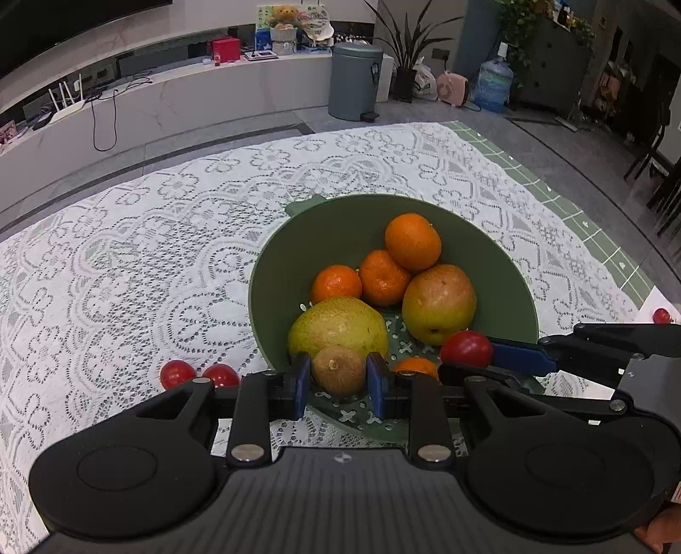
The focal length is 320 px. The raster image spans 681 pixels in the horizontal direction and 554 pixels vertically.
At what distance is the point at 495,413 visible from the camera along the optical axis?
0.236 ft

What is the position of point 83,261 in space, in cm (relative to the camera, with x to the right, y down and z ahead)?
(-31.3, -2.8, 28.9)

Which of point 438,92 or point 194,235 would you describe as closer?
point 194,235

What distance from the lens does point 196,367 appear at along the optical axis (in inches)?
9.27

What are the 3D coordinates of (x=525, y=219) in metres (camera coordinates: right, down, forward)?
(0.266, -0.095, 0.401)

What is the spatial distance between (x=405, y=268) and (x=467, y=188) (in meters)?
0.259

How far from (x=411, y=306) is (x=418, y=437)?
177 mm

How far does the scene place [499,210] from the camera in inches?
16.11

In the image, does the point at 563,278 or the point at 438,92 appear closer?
the point at 563,278

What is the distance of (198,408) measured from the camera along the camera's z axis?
77 millimetres

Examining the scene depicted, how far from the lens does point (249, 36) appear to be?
1309 millimetres

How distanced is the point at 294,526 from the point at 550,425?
63mm

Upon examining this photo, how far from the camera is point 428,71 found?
5.723ft

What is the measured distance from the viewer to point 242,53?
51.86 inches

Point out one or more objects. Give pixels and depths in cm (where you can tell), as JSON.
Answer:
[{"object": "grey bin", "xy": [356, 81], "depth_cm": 133.3}, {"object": "white lace cloth", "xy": [128, 256]}, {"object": "brown kiwi", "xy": [339, 370], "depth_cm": 14.5}, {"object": "green pear", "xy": [339, 326], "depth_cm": 20.2}, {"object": "green bowl", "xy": [341, 230], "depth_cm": 26.1}, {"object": "yellow-red mango", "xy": [439, 303], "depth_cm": 22.9}]

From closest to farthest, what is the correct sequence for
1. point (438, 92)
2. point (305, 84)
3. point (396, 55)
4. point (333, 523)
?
point (333, 523), point (305, 84), point (396, 55), point (438, 92)

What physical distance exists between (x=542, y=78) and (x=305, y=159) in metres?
2.880

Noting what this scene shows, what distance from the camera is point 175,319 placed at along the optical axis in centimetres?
26.0
